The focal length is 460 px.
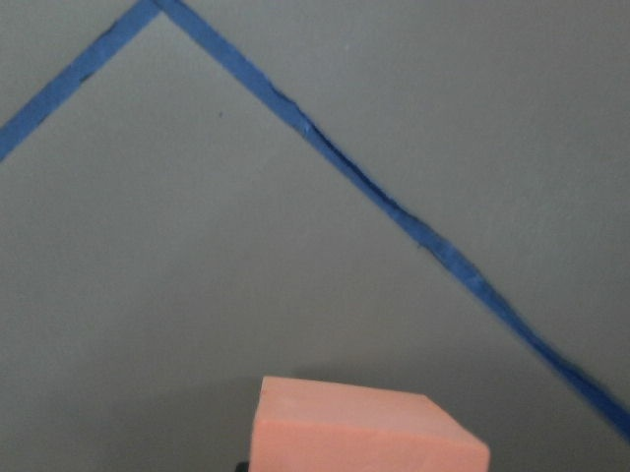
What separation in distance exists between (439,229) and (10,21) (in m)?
0.203

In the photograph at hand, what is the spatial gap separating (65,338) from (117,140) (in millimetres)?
83

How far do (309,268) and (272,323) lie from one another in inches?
1.07

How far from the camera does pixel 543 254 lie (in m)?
0.204

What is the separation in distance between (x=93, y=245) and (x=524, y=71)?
0.205 m

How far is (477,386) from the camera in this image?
0.195m

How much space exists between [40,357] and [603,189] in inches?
9.94

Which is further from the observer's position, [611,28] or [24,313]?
[611,28]

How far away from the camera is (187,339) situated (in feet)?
0.608

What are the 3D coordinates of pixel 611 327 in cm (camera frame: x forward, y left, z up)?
(20.4, -13.2, -4.0)

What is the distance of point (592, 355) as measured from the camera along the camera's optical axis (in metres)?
0.202

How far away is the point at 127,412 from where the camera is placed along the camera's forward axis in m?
0.180

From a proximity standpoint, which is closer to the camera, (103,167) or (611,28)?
(103,167)

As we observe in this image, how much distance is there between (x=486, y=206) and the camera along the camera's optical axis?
0.204 m

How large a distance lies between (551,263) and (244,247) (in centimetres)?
13.6

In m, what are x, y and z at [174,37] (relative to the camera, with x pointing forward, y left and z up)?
(0.198, 0.061, 0.087)

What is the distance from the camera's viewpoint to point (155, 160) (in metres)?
0.192

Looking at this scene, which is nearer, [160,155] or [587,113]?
[160,155]

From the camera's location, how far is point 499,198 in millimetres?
205

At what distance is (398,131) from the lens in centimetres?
20.4

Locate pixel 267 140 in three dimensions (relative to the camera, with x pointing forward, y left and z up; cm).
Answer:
(19.7, 2.1, 4.3)
